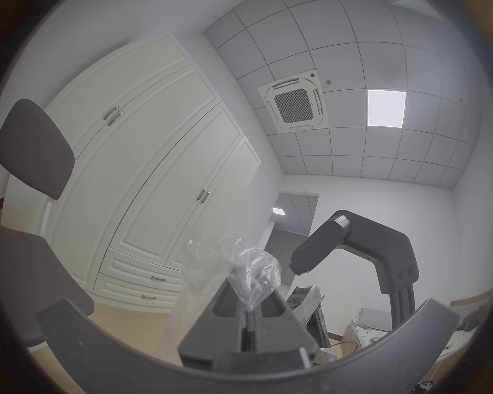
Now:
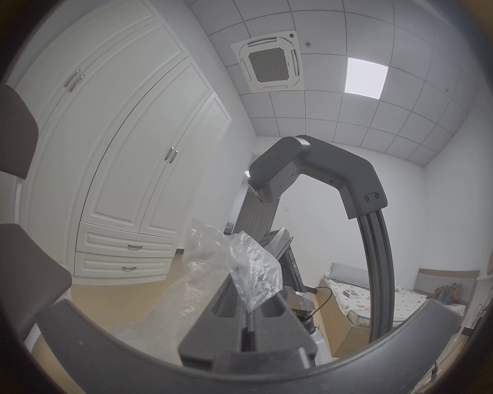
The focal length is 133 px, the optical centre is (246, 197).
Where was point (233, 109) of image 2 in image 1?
[261, 149]
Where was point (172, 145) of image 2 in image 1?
[205, 187]
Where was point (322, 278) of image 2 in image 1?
[349, 325]
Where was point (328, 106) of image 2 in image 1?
[353, 142]
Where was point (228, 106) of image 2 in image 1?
[257, 146]
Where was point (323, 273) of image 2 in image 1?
[351, 319]
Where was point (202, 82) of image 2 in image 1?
[233, 127]
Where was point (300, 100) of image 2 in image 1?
[325, 138]
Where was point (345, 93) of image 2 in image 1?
[369, 127]
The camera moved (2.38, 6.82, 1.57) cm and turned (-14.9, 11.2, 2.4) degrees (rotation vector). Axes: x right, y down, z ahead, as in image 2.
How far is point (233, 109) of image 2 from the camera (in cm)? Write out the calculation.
Match in image 1: (261, 149)
Lens distortion: too large to triangulate
Depth ≈ 210.0 cm
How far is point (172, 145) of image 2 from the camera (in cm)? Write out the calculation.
Match in image 1: (205, 187)
Lens distortion: too large to triangulate
Depth ≈ 85.6 cm
